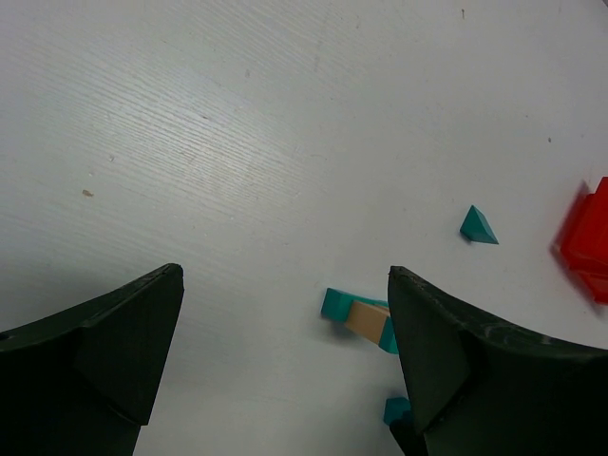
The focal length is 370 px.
Query: Where does the teal-green block seen at 397,408 sit laterally compared with the fingertips?
Result: 10.9 centimeters to the right
Query: Please say whether the teal block seen at 476,228 lies to the right of the robot's hand.
Result: yes
Query: the depth at the teal block seen at 476,228?
Result: 40.5 centimeters
